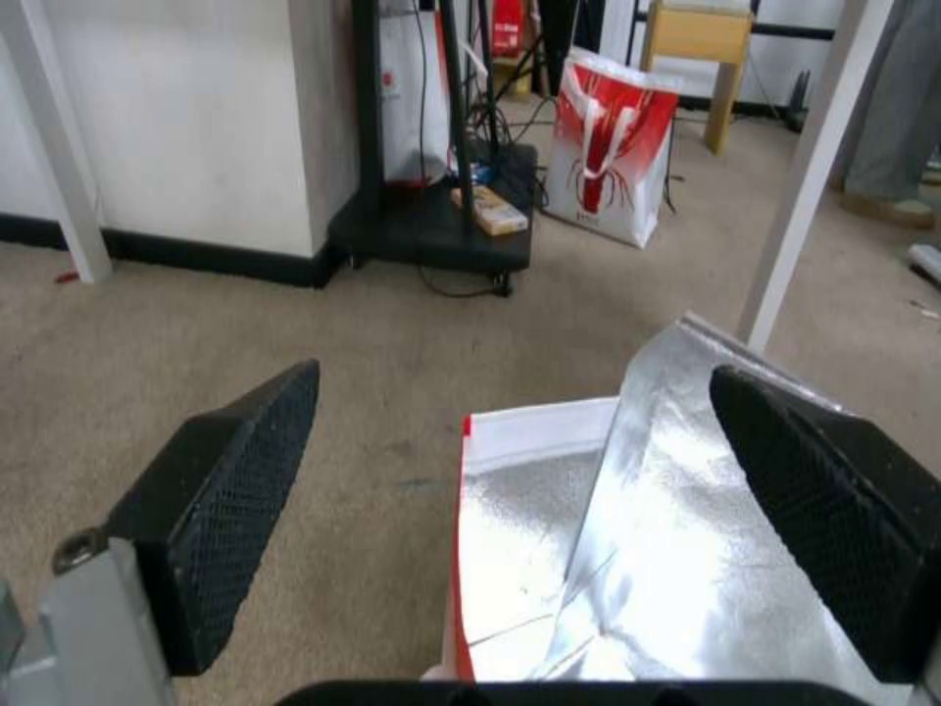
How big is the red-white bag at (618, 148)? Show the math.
Physical size ≈ 27.8 cm
Endpoints: (554, 138), (666, 157)
Size in pixels = sqrt((666 - 554)^2 + (157 - 138)^2) = 114 px
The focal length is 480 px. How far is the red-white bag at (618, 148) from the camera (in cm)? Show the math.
Distance = focal length * physical size / size in pixels = 480 * 27.8 / 114 = 117.1 cm
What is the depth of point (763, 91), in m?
2.602
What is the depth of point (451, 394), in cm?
75.7
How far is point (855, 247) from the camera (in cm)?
133.2
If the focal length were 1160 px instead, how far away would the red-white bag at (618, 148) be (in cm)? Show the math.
Distance = focal length * physical size / size in pixels = 1160 * 27.8 / 114 = 282.9 cm
